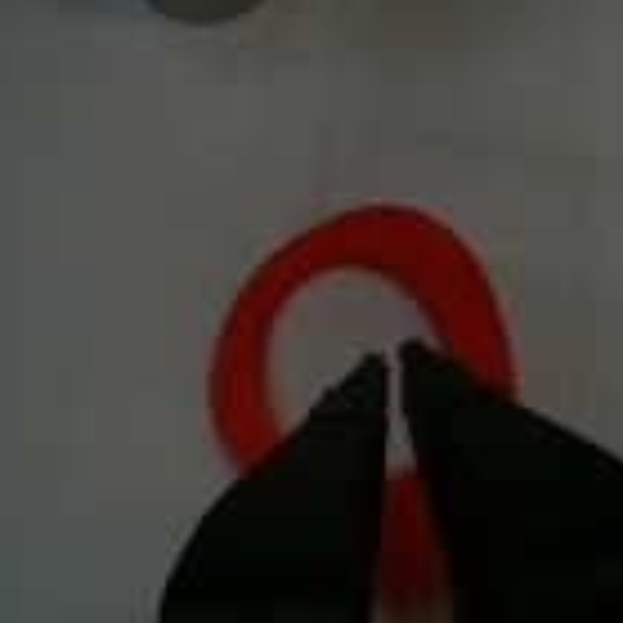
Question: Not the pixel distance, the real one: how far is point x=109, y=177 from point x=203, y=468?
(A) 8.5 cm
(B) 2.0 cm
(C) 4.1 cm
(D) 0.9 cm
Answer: A

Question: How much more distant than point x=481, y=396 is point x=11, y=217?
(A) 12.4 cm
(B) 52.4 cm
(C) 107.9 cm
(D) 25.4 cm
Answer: A

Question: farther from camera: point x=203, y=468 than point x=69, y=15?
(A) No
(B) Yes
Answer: A

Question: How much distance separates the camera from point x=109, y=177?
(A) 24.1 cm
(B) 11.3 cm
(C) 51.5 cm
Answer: A

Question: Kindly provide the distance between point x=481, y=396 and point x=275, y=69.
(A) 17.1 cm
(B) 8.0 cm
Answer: A

